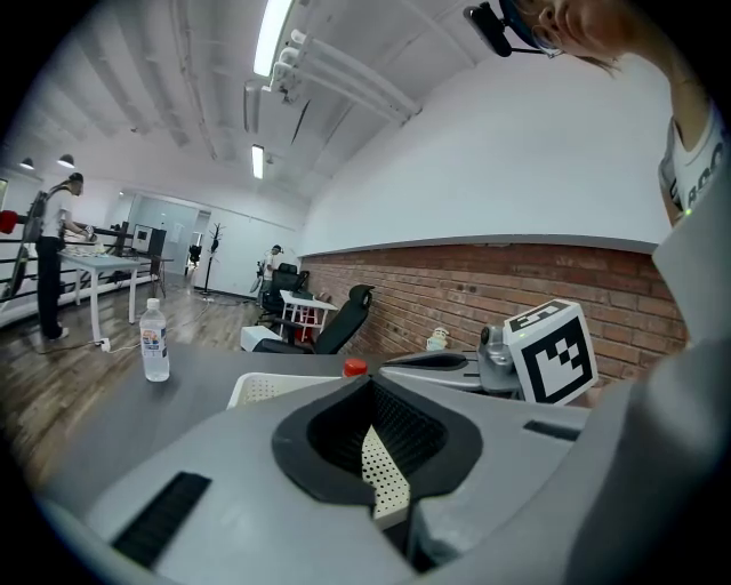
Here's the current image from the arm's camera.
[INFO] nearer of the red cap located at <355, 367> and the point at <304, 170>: the red cap located at <355, 367>
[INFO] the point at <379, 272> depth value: 1.47 m
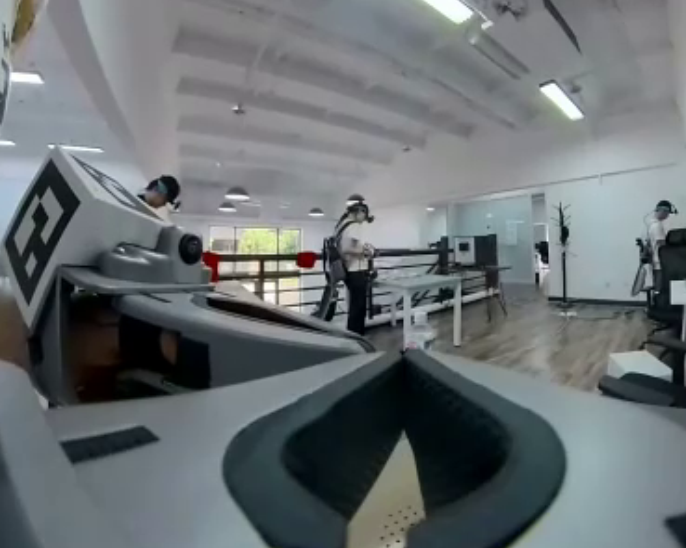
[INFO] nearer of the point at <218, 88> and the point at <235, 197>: the point at <218, 88>
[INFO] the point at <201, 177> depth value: 6.20 m
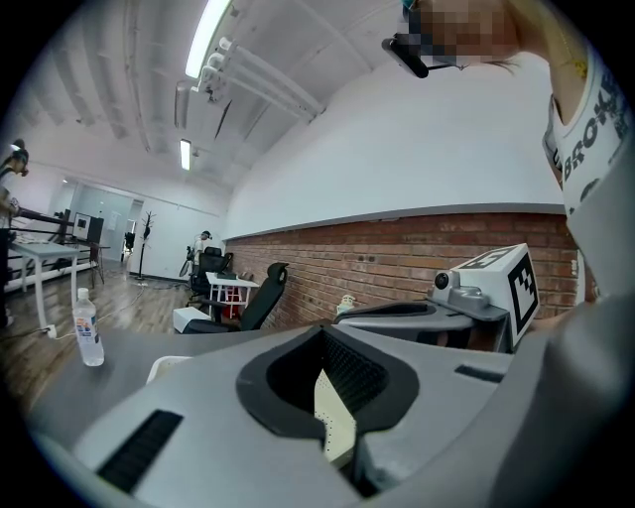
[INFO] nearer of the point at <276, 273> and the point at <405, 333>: the point at <405, 333>
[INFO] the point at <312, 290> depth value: 1.16 m
